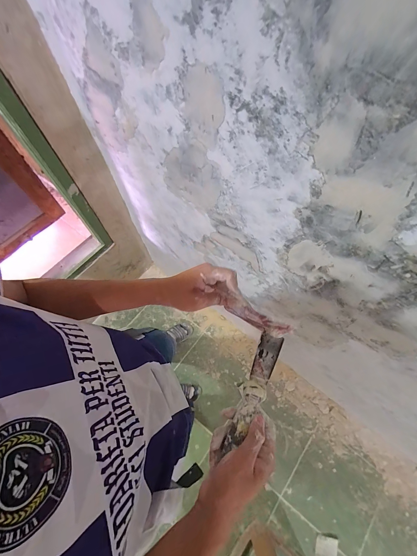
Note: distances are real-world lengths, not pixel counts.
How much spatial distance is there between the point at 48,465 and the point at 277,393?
139.1cm

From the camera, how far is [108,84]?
54.2cm

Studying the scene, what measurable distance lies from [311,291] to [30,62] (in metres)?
0.90

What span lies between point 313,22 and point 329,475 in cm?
171.7

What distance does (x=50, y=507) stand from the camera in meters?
0.17

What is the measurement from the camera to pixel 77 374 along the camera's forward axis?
242mm

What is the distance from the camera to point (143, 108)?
51.7cm

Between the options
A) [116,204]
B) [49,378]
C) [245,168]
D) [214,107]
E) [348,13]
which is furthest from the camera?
[116,204]

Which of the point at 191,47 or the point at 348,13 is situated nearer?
the point at 348,13

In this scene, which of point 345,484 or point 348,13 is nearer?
point 348,13

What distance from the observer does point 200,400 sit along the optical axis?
4.396ft

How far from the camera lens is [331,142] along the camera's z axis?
0.34m

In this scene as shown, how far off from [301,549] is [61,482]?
1556 mm

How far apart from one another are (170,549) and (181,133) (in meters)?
0.68

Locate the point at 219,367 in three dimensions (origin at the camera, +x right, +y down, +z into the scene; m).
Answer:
(0.068, 0.530, 1.402)

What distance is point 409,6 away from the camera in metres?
0.21

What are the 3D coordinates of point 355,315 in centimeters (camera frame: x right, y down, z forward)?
(37.8, 9.7, 60.8)

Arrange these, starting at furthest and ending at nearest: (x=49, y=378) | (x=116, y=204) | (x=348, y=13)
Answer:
1. (x=116, y=204)
2. (x=348, y=13)
3. (x=49, y=378)

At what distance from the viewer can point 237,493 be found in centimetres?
27.3

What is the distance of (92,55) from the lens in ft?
1.66

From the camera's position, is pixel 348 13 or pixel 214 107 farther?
pixel 214 107

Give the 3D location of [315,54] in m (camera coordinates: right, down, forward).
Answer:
(0.125, -0.261, 0.275)

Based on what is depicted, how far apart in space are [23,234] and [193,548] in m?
1.27
